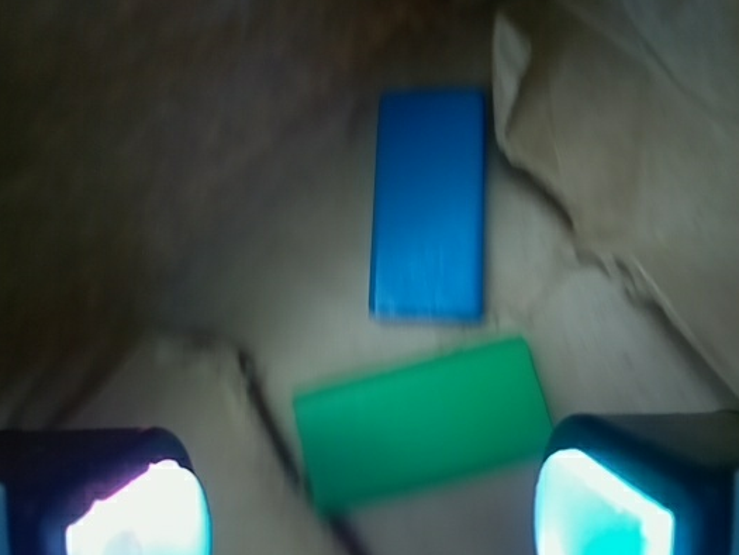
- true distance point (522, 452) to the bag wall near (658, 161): 0.086 m.
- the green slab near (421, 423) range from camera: 0.112 m.
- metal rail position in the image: Not in this picture.
